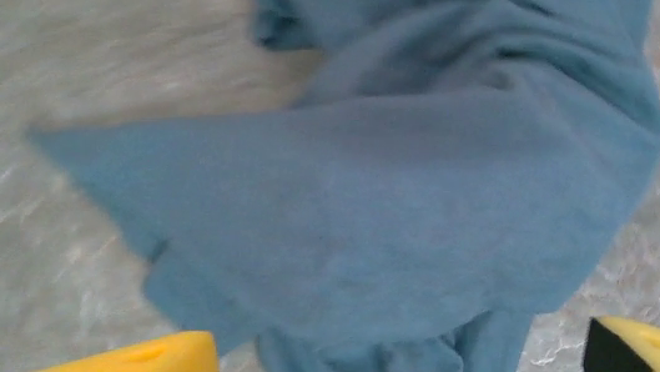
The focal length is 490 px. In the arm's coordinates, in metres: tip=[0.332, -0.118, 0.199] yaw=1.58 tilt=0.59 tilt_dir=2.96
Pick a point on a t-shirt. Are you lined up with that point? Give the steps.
T-shirt: at (437, 161)
Where the gripper would land: (369, 278)
Offset right in the picture ≈ 0.028 m
Offset up in the picture ≈ 0.048 m
Picture right, in the arm's axes = (cos(yaw), sin(yaw)) = (cos(1.58), sin(1.58)) = (-0.009, 1.000)
Picture up, in the arm's axes = (-sin(yaw), cos(yaw)) = (-1.000, -0.009)
Move = offset right · picture right + offset up · picture up = 0.028 · (-0.009, 1.000) + 0.048 · (-1.000, -0.009) = (-0.048, 0.028) m
Target = tip + move = (0.332, -0.118) + (-0.048, 0.028) = (0.284, -0.090) m
Distance to move = √((-0.048)² + 0.028²) = 0.056 m
Lined up (within 0.02 m)? 0.056 ≥ 0.02, so no
